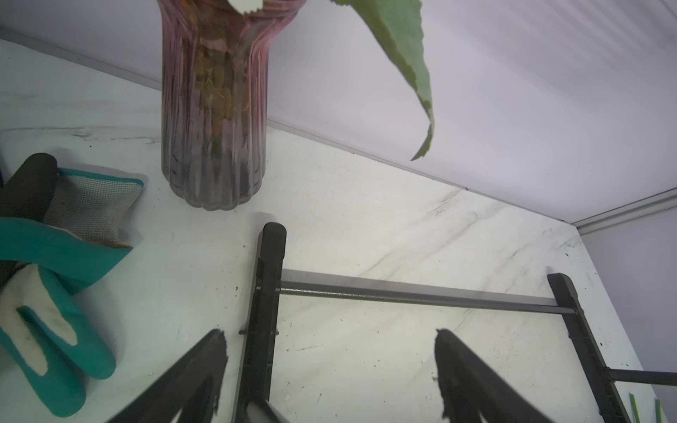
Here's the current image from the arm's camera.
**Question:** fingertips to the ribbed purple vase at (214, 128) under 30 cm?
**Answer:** yes

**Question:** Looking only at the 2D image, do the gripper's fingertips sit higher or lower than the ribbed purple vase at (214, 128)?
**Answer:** lower

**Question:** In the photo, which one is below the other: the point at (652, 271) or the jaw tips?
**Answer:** the jaw tips

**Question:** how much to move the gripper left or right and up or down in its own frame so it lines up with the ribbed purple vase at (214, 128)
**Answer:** left by 9.1 cm; up by 5.7 cm

